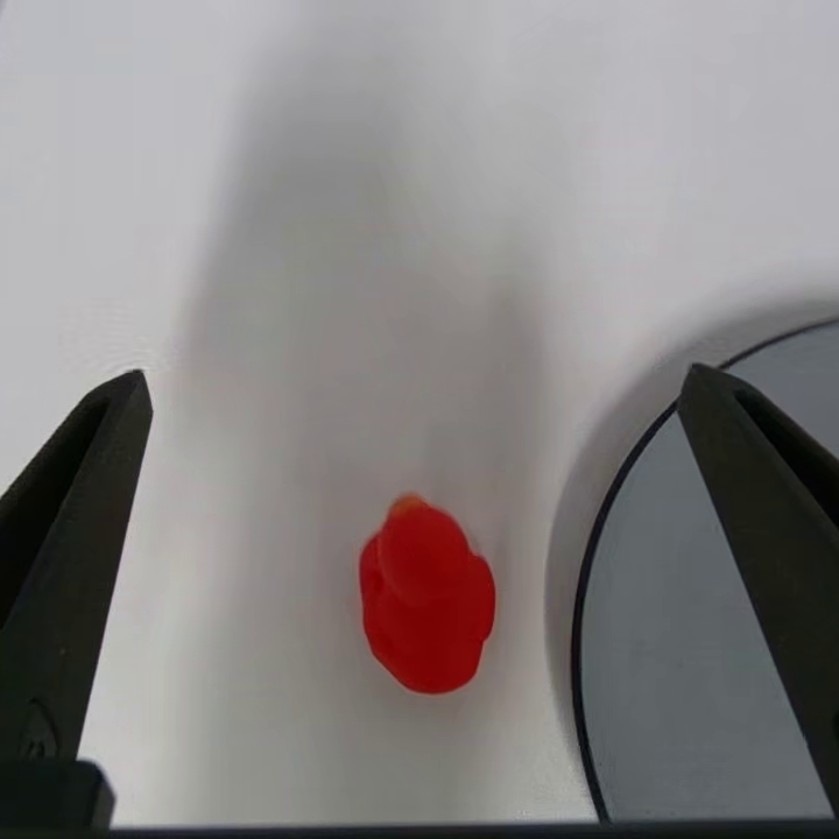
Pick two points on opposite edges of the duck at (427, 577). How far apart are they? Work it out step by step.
True size ≈ 5.7 cm
Edges: (427, 501), (427, 693)
Size in the image = 693 - 501 = 192 px
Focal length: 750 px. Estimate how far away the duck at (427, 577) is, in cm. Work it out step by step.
Depth = focal length × true size / size in the image = 750 × 5.7 / 192 = 22.3 cm
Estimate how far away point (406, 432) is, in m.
0.257
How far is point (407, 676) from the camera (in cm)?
21.9
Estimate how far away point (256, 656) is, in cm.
23.7
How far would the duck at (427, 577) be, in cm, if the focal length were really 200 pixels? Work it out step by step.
Depth = focal length × true size / size in the image = 200 × 5.7 / 192 = 5.9 cm
